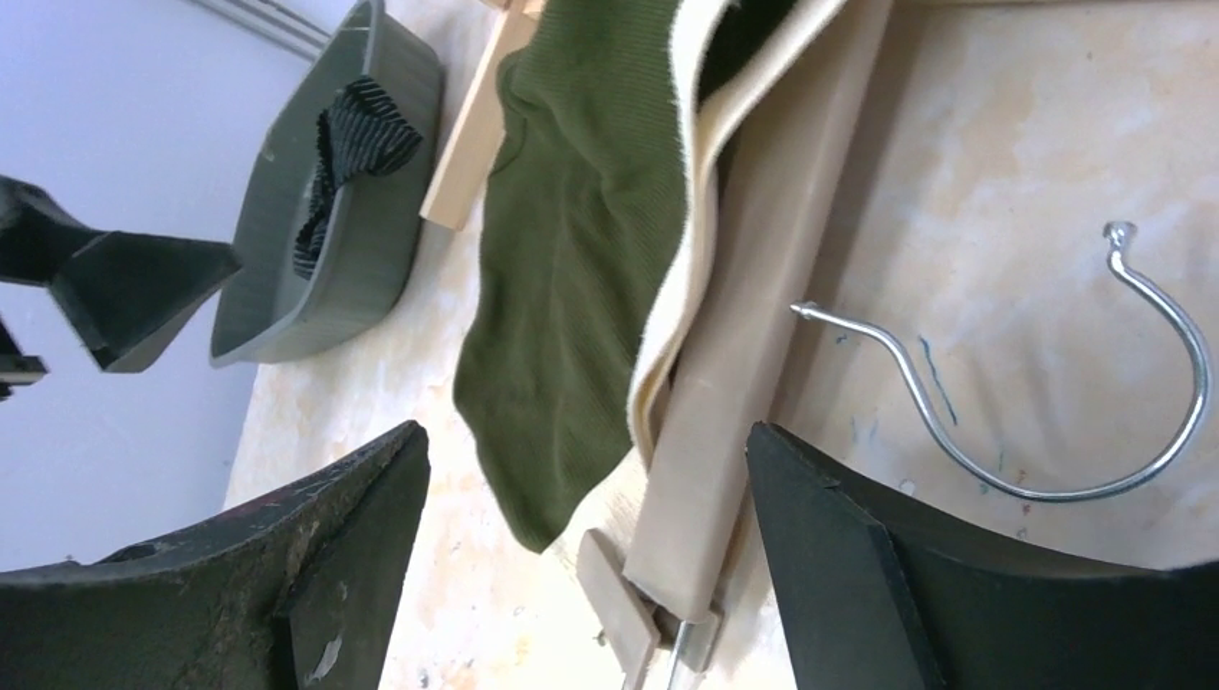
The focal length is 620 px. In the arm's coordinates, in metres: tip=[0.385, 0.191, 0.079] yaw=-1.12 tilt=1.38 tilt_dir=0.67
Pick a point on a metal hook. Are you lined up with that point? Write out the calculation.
Metal hook: at (1119, 230)
Spot straight below the gripper: (697, 461)
Gap right in the image ≈ 0.103 m
Gap up in the image ≈ 0.036 m
Image right, in the arm's axes = (cos(yaw), sin(yaw)) = (cos(-1.12), sin(-1.12)) = (0.436, -0.900)
Image up, in the arm's axes = (-sin(yaw), cos(yaw)) = (0.900, 0.436)
Move = gap right × image right + gap up × image up = 0.103 × (0.436, -0.900) + 0.036 × (0.900, 0.436) = (0.077, -0.077) m
Goal = tip + move = (0.385, 0.191) + (0.077, -0.077) = (0.462, 0.114) m
Distance to move = √(0.077² + (-0.077)²) = 0.109 m
Lined up (within 0.02 m)? 0.109 ≥ 0.02, so no
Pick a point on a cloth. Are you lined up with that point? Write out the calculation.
Cloth: at (370, 140)
Spot straight below the gripper: (697, 461)
Gap right in the image ≈ -0.198 m
Gap up in the image ≈ 0.220 m
Image right, in the arm's axes = (cos(yaw), sin(yaw)) = (cos(-1.12), sin(-1.12)) = (0.436, -0.900)
Image up, in the arm's axes = (-sin(yaw), cos(yaw)) = (0.900, 0.436)
Move = gap right × image right + gap up × image up = -0.198 × (0.436, -0.900) + 0.220 × (0.900, 0.436) = (0.112, 0.274) m
Goal = tip + move = (0.385, 0.191) + (0.112, 0.274) = (0.497, 0.465) m
Distance to move = √(0.112² + 0.274²) = 0.296 m
Lined up (within 0.02 m)? 0.296 ≥ 0.02, so no
